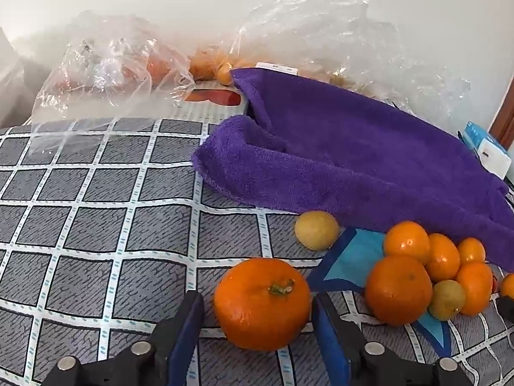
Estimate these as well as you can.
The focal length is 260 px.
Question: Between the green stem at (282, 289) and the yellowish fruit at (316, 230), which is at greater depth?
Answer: The yellowish fruit.

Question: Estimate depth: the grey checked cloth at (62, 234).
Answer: Roughly 5.0 in.

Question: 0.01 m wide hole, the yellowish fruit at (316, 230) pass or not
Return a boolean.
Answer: False

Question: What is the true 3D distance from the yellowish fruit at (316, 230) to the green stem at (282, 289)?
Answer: Roughly 2.2 in.

